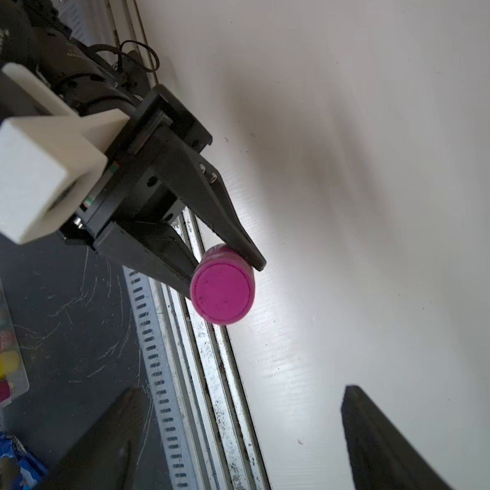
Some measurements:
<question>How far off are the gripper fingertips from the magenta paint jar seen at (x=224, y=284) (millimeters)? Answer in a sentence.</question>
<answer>The distance from the fingertips to the magenta paint jar seen at (x=224, y=284) is 56mm.</answer>
